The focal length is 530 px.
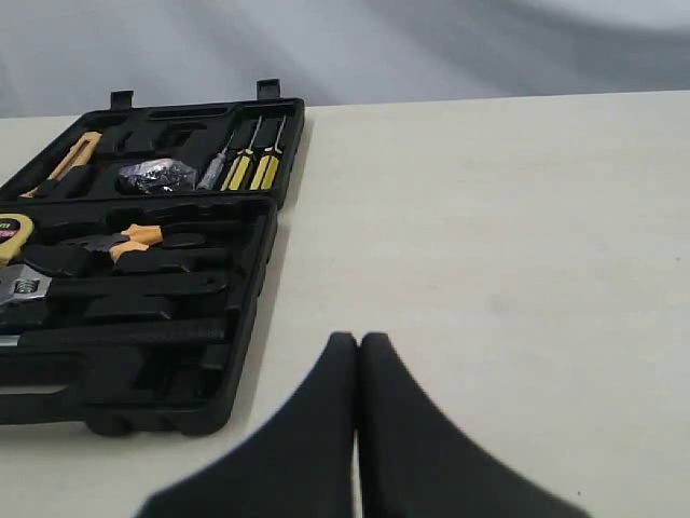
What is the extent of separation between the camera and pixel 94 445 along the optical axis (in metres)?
0.309

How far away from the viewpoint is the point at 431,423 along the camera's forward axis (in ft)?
0.261

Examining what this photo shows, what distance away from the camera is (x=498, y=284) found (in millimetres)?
386

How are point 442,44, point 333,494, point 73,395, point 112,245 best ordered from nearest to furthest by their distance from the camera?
point 333,494 < point 73,395 < point 112,245 < point 442,44

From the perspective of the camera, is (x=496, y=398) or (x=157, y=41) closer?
(x=496, y=398)

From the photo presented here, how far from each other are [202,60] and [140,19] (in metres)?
0.099

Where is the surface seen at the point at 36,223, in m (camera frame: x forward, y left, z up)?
(0.444, 0.255, 0.013)

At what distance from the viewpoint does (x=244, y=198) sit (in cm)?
44.9

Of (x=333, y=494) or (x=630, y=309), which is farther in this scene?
(x=630, y=309)

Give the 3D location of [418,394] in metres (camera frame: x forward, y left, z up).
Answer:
(0.089, -0.013, -0.026)

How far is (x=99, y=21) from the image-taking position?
0.784 meters

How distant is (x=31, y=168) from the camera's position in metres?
0.516

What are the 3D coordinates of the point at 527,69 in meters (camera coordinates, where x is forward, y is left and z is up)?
(0.806, -0.277, 0.255)

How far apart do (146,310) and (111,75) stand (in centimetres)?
61.5

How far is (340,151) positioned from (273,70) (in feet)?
1.029

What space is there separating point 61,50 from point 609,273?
2.672 ft

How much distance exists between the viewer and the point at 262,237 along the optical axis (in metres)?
0.417

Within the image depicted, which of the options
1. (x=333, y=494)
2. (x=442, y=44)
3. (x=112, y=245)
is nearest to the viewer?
(x=333, y=494)

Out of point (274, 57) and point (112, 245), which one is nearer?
point (112, 245)

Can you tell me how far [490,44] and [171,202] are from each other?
55.6 cm

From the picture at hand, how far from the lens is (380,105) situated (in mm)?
675

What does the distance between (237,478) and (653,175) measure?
0.516 m

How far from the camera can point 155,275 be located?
38.3 cm
